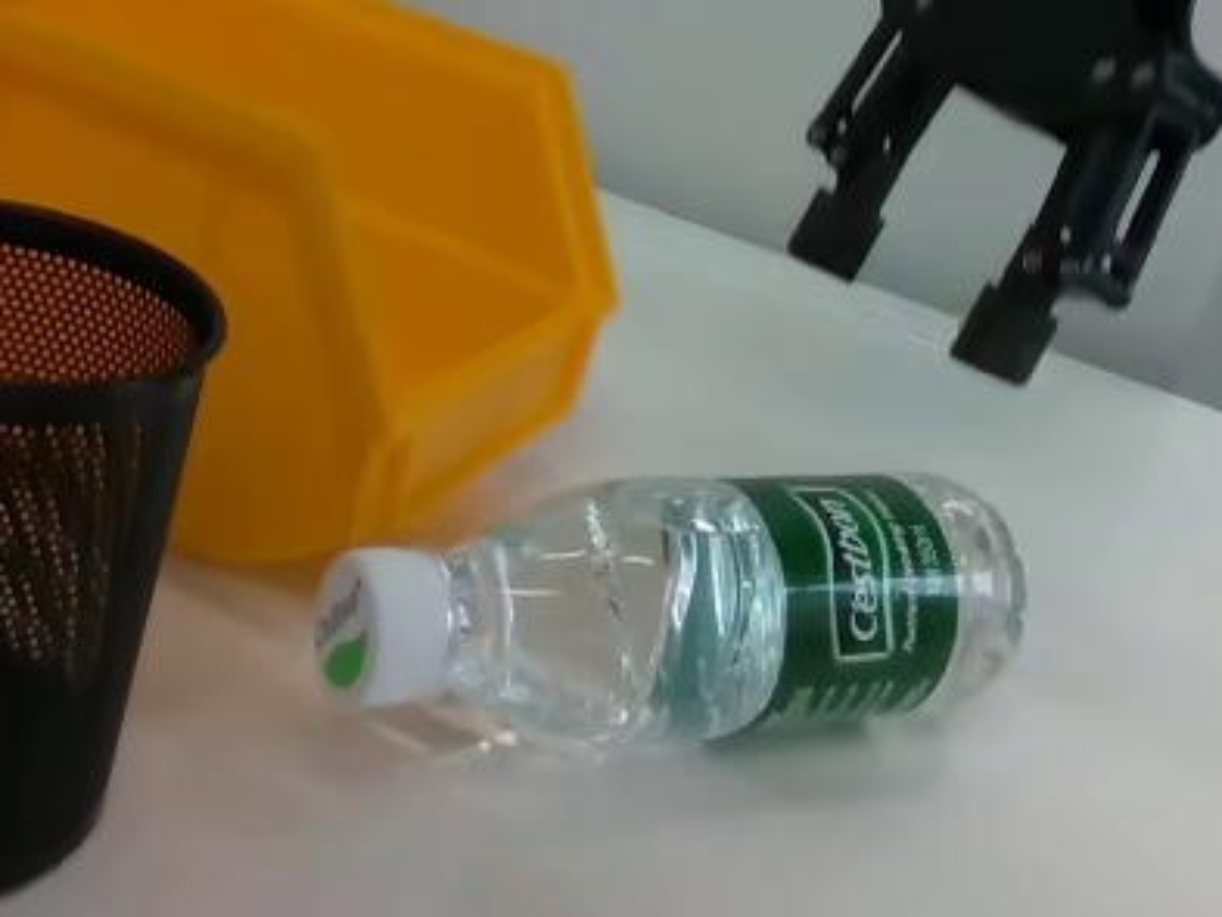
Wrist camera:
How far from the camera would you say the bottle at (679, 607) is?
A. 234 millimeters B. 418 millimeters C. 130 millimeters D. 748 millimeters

B

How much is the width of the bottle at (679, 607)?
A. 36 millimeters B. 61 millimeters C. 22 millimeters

B

